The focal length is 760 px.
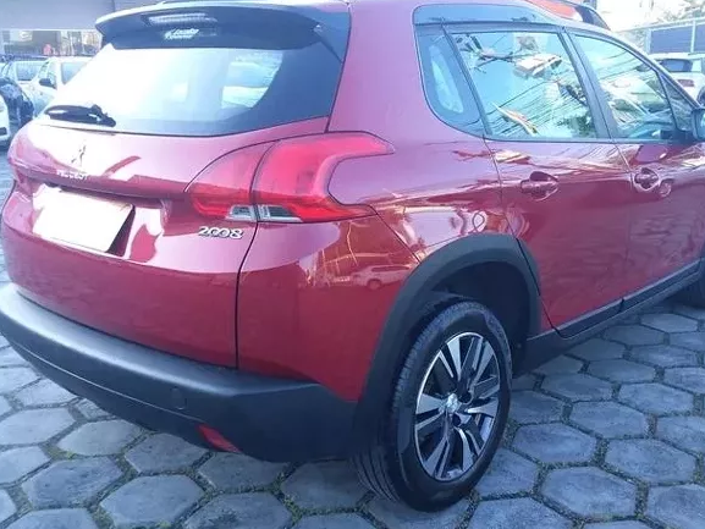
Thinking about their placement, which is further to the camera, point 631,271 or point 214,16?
point 631,271

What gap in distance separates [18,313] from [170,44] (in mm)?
1053

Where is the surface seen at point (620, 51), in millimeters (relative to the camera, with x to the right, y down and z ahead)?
(1262, -1003, 3557)

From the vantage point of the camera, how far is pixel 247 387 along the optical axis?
2031 millimetres

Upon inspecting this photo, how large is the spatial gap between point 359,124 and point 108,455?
1.67m

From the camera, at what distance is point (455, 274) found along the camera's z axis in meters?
2.45

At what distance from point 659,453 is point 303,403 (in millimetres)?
1574

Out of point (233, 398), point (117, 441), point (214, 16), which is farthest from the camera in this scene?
point (117, 441)

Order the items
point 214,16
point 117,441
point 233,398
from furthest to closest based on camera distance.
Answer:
1. point 117,441
2. point 214,16
3. point 233,398

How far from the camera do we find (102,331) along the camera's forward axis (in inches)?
93.5

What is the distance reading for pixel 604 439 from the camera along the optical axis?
3.01 m

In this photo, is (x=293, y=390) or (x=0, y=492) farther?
(x=0, y=492)

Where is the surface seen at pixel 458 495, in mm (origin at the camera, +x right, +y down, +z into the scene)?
(365, 792, 2605)

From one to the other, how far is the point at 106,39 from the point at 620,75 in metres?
2.24

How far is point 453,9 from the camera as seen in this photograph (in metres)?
2.67

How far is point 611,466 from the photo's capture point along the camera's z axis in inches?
111

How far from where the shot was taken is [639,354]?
12.7 ft

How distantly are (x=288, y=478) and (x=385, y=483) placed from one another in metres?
0.52

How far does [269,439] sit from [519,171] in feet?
4.09

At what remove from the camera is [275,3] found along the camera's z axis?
7.65ft

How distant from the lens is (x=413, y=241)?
7.32 ft

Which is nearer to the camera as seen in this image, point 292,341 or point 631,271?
point 292,341

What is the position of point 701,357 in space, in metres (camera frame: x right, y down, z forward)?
(1.76, 0.47, 3.80)
